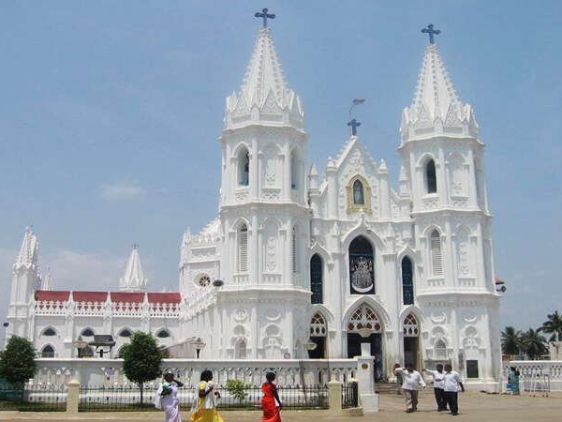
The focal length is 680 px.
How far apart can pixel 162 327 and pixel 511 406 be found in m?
39.5

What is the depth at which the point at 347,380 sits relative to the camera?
85.4 ft

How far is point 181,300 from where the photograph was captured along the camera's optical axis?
62.4 metres

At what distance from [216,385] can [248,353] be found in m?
10.5

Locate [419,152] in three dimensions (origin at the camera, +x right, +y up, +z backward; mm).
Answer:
(8200, 3477, -40740)

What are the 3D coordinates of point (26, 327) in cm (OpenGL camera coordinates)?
(-2191, -1005, -5844)

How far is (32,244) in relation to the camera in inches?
2483

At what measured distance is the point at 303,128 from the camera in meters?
39.7

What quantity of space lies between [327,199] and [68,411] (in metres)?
22.5

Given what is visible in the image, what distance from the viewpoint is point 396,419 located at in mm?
20545

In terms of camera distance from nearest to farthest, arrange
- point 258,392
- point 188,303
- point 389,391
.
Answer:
point 258,392, point 389,391, point 188,303

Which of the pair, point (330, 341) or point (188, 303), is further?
point (188, 303)

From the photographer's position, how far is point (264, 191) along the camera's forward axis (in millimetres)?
37396

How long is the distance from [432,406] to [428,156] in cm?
1831

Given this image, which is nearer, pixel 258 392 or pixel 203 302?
pixel 258 392

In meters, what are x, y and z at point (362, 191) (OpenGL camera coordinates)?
(4.85, 1.15, -41.01)

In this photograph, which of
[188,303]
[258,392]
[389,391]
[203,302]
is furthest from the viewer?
[188,303]

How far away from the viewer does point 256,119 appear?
3789 cm

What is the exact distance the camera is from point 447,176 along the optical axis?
39612 millimetres

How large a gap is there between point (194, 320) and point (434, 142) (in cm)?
2224

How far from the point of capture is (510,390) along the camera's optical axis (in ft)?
113

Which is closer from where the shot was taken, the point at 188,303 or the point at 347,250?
the point at 347,250

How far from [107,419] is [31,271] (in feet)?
145
